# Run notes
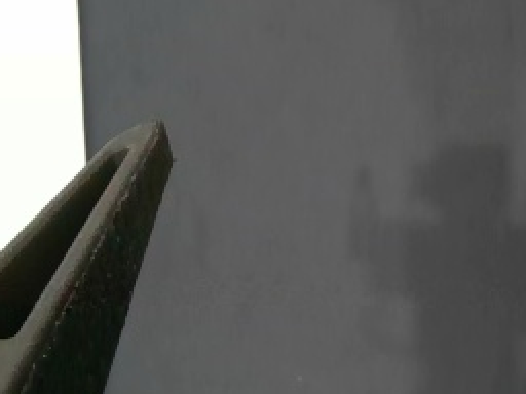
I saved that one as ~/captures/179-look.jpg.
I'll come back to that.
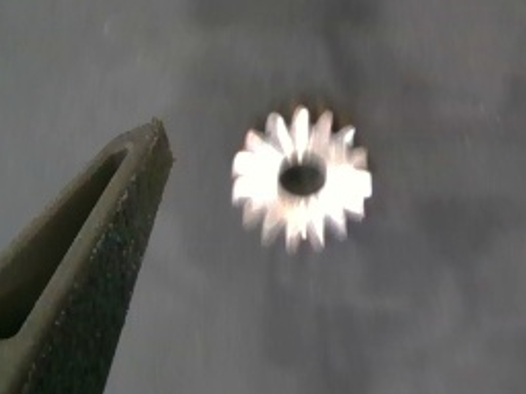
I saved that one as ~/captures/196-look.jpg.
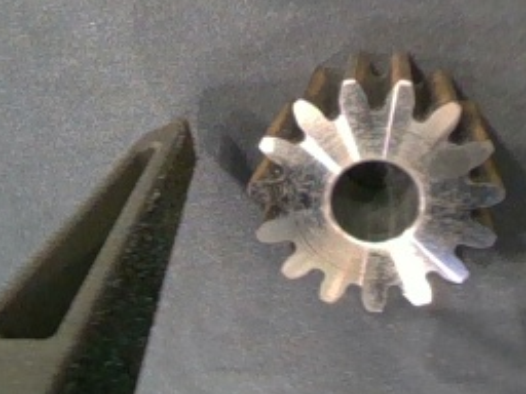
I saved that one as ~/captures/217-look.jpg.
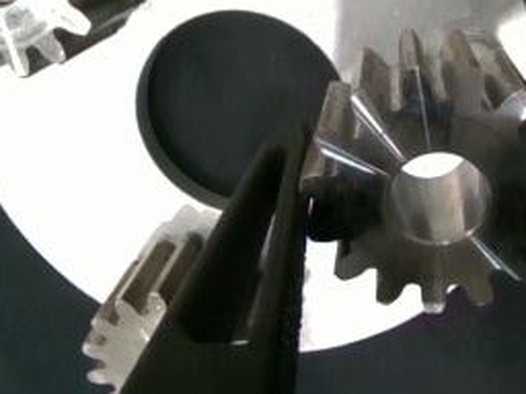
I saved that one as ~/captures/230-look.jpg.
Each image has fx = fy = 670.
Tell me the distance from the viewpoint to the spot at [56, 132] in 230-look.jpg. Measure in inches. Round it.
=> 7 inches.
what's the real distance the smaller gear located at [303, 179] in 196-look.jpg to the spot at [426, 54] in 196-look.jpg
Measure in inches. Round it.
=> 2 inches.
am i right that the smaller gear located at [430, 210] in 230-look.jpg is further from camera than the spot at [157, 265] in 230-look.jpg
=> No.
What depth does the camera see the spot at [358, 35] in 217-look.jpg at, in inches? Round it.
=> 5 inches.
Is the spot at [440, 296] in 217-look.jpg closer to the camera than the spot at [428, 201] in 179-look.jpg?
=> Yes.
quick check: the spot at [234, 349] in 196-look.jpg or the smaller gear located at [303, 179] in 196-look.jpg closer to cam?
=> The smaller gear located at [303, 179] in 196-look.jpg.
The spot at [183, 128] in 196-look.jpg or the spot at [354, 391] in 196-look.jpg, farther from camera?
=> The spot at [354, 391] in 196-look.jpg.
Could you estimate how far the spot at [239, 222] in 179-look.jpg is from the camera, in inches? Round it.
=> 18 inches.
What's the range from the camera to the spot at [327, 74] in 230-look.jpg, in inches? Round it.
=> 6 inches.
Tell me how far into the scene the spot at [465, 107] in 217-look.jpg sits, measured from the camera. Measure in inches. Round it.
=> 5 inches.
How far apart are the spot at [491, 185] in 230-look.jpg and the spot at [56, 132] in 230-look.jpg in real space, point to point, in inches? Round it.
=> 4 inches.
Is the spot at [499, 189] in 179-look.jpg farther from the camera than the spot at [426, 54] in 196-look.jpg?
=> Yes.
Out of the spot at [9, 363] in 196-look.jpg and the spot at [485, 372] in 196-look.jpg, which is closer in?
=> The spot at [9, 363] in 196-look.jpg.
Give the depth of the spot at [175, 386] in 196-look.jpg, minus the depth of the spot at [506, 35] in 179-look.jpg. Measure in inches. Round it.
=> -5 inches.
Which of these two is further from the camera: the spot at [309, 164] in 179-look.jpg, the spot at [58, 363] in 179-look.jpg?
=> The spot at [309, 164] in 179-look.jpg.
